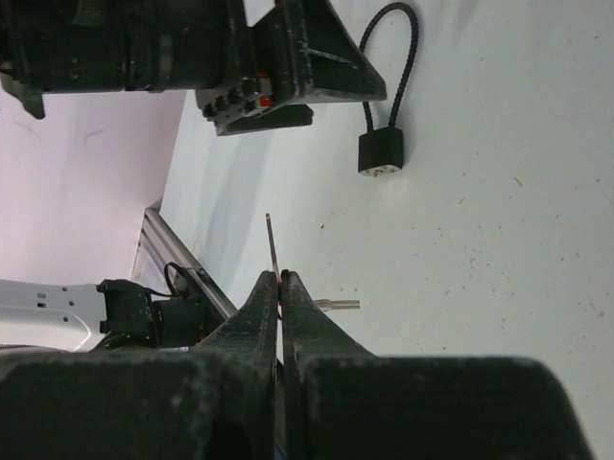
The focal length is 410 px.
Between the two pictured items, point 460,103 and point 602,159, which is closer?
point 602,159

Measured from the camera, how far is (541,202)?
0.803 ft

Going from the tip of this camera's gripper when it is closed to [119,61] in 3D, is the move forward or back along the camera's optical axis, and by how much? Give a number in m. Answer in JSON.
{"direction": "forward", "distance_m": 0.058}

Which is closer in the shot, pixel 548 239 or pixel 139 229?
pixel 548 239

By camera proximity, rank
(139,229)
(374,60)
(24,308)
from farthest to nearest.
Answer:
(139,229) > (24,308) > (374,60)

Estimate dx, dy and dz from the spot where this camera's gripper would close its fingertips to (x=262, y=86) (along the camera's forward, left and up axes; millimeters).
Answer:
(80, 16, 98)

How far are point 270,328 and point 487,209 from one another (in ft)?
0.715

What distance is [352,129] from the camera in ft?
1.200

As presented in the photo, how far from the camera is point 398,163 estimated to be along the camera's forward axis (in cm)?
31.4

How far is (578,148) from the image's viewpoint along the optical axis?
23.3cm

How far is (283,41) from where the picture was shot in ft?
0.711

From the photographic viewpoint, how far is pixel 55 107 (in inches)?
24.21

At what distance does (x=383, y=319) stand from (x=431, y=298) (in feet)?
0.152

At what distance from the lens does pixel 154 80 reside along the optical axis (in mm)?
224

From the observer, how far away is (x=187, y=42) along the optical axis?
0.726 feet

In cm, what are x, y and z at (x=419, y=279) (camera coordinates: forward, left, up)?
(30.2, -8.1, -3.6)

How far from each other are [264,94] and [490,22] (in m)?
0.162

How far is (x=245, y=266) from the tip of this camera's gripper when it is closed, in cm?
34.4

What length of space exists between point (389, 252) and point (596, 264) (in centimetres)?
13.5

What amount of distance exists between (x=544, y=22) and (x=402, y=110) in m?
0.104

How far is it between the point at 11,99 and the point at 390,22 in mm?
558

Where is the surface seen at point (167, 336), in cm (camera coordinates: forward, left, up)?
(49.4, 17.1, -13.1)

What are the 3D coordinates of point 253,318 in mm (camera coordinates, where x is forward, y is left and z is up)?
(97, 13, -21)

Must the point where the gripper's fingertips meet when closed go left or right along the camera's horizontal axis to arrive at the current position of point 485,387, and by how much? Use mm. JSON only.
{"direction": "right", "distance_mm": 24}

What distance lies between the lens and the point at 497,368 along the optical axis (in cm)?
3.5

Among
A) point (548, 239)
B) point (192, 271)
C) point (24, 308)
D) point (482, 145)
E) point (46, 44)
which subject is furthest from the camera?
point (192, 271)

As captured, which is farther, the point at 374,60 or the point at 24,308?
the point at 24,308
